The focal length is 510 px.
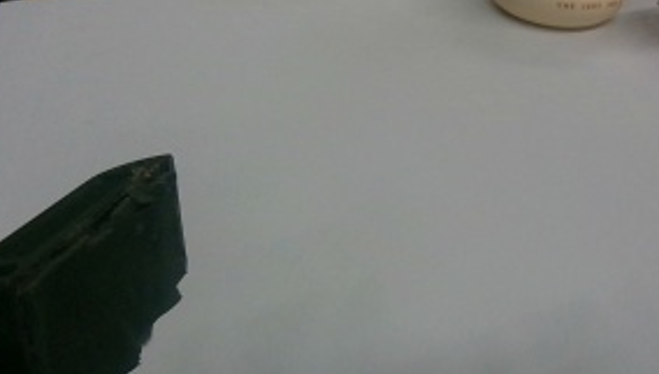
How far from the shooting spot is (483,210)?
0.726 ft

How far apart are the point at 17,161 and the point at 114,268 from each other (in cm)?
22.1

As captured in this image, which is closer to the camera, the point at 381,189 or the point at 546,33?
the point at 381,189

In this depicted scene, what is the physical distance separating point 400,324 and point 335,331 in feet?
0.077

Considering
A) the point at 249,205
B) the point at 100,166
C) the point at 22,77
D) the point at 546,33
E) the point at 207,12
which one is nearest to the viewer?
the point at 249,205

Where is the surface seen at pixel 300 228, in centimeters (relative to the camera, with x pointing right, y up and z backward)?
(-1.2, -1.8, -21.9)

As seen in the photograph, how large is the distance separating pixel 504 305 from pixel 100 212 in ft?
0.509

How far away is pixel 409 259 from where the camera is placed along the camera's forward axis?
205mm

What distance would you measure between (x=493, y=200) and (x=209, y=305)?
0.420 ft

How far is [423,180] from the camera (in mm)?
238

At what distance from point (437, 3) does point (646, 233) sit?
0.242m

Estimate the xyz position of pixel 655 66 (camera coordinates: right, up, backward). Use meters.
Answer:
(0.214, 0.079, -0.306)

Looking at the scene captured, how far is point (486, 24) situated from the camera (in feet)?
1.158

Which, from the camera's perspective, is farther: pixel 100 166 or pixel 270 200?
pixel 100 166

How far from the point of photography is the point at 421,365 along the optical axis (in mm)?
172

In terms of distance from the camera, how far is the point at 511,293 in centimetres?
19.0

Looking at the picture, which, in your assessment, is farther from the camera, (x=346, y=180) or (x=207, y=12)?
(x=207, y=12)

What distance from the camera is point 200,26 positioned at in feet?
1.164

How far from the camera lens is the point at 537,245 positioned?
20.6 centimetres

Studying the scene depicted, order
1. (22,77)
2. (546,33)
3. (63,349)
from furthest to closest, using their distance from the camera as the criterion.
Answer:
(546,33) → (22,77) → (63,349)

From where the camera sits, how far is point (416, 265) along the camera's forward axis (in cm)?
20.2

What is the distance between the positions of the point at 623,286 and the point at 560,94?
0.448 ft

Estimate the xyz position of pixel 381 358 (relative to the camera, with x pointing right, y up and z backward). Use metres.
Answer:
(0.018, -0.059, -0.175)
